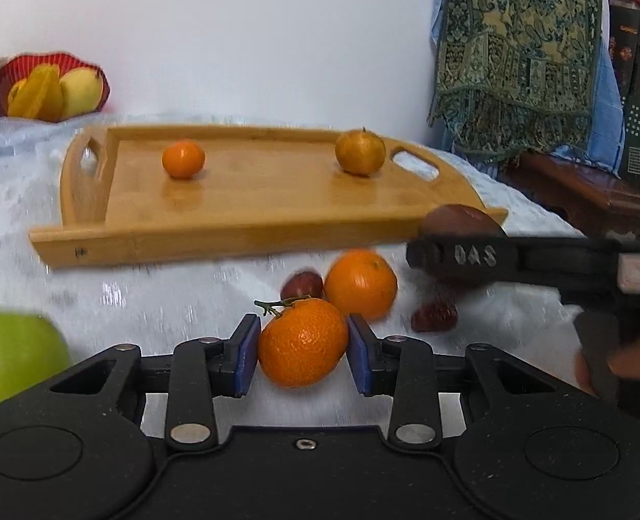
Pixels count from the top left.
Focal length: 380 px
- From the camera's point of view, is pixel (366,298) or pixel (369,153) farther away?
- pixel (369,153)
- How distant is pixel (366,298) from pixel (165,258)?
- about 119 mm
- whats closer to the camera pixel (520,44) or pixel (357,165)
- pixel (357,165)
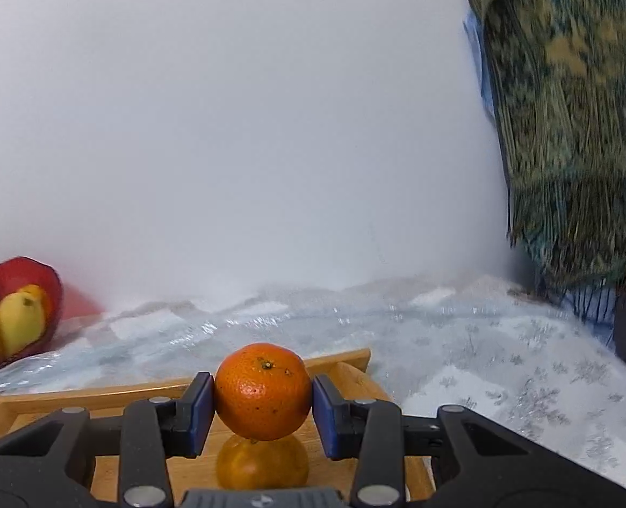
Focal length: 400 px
- From the camera's point of view, is pixel (479,426) or pixel (115,121) farther away?
- pixel (115,121)
- How distant is pixel (479,426) from pixel (387,87)?
- about 552 mm
- whats closer to the camera pixel (292,460) or pixel (387,87)
- pixel (292,460)
